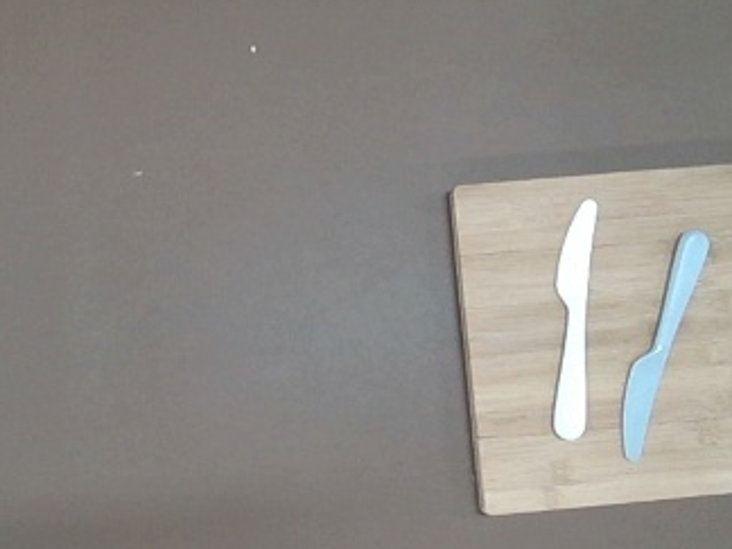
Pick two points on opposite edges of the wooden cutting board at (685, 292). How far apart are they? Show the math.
True span ≈ 23.5 cm
Opposite edges: (674, 171), (704, 492)
Apparent span = sqrt((704 - 674)^2 + (492 - 171)^2) = 322 px
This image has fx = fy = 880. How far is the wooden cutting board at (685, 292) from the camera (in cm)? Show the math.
Depth = focal length * true span / apparent span = 880 * 23.5 / 322 = 64.2 cm
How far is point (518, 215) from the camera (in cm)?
63.5
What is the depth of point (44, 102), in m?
0.64
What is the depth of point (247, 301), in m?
0.64
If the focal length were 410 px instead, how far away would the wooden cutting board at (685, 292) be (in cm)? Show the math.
Depth = focal length * true span / apparent span = 410 * 23.5 / 322 = 29.9 cm
